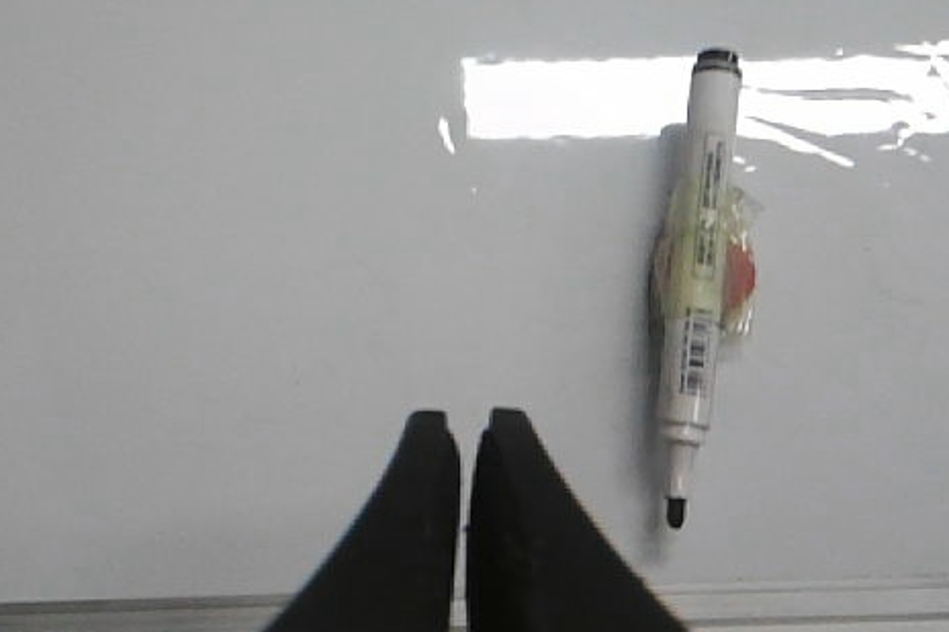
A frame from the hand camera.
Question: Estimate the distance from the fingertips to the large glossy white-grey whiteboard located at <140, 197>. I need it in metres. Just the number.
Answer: 0.216

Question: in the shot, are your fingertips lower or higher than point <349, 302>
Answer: lower

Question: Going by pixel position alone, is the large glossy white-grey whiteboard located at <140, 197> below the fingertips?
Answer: no

